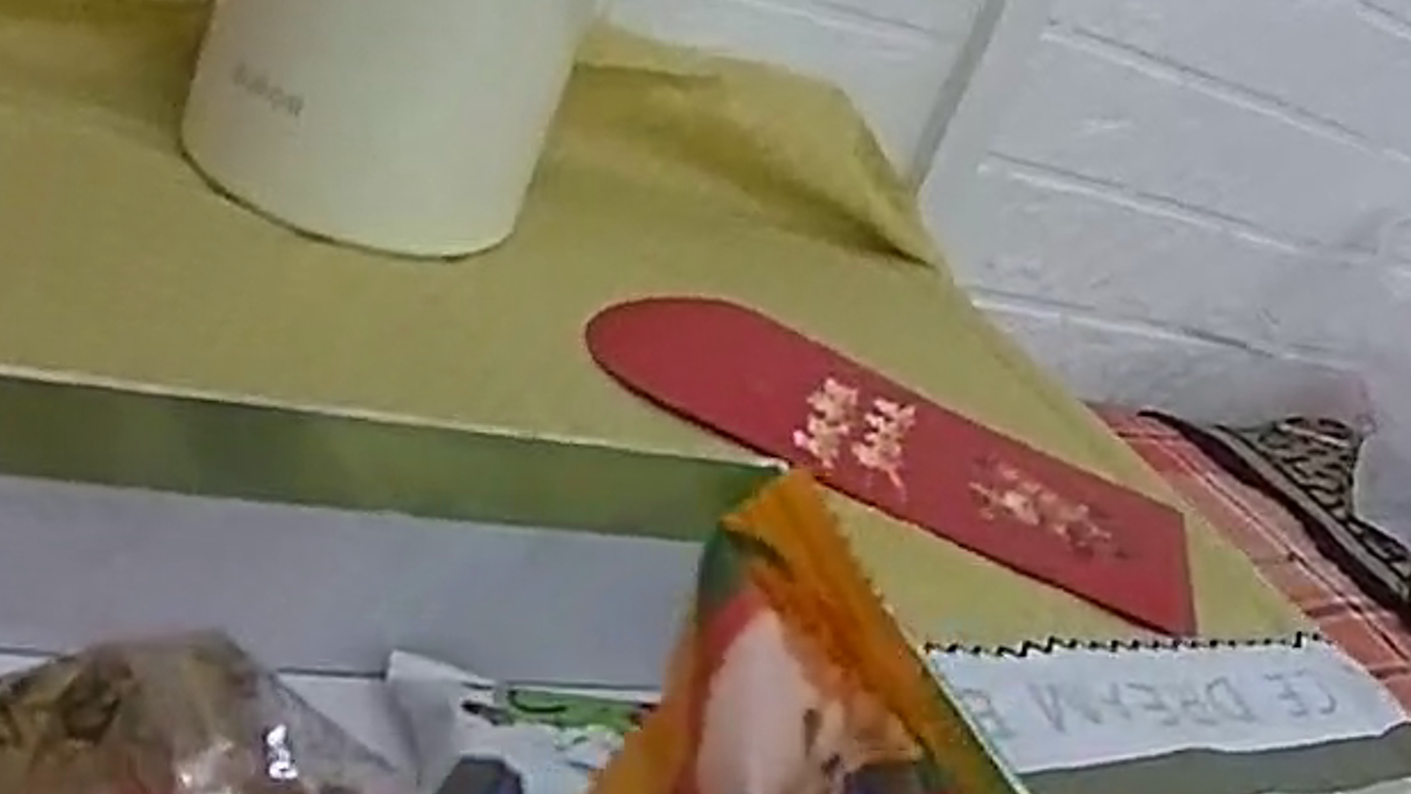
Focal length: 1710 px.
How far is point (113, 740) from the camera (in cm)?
27.3
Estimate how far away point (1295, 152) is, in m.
0.968
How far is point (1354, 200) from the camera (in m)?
1.020
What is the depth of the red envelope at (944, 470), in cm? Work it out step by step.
Actual size ≈ 22.9 cm
Opposite edges: (602, 311), (1193, 586)
Apparent size = √((1193 - 602)² + (586 - 311)²) = 652 px
Depth = focal length · actual size / apparent size = 1710 · 22.9 / 652 = 60.1 cm
